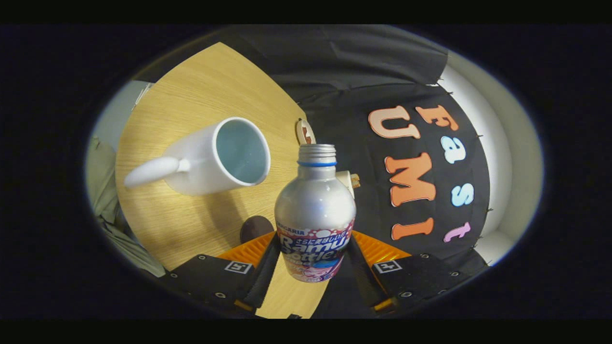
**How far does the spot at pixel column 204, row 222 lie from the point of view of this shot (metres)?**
0.152 metres.

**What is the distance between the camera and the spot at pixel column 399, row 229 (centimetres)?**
70.5 centimetres.

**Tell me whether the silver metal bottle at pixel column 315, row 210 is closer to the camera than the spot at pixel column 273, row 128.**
Yes.

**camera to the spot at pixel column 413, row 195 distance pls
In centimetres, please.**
72.1 centimetres.

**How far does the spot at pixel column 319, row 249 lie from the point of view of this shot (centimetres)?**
10.4 centimetres.

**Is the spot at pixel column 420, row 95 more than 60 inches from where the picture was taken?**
No.

